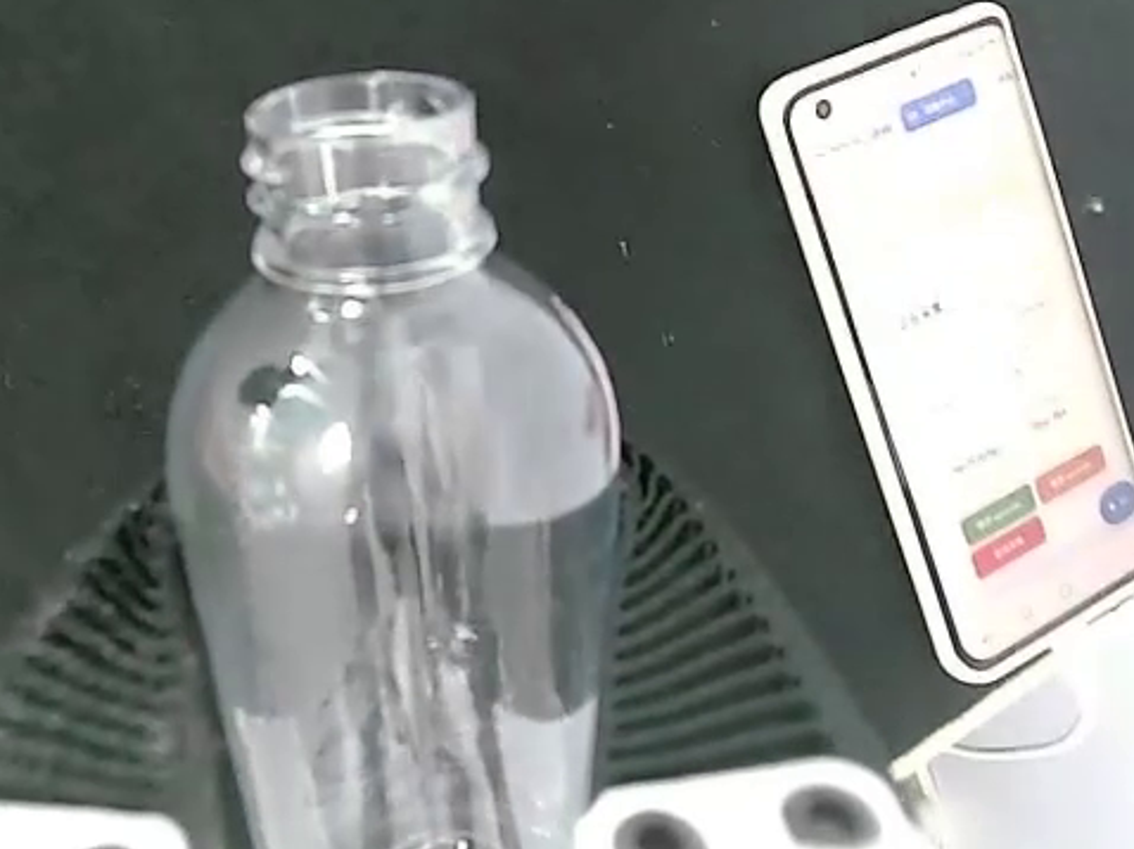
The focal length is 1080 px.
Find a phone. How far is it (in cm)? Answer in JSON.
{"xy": [907, 150], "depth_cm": 26.6}
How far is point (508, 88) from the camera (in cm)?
23.8
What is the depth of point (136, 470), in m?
0.22
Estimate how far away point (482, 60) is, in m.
0.24
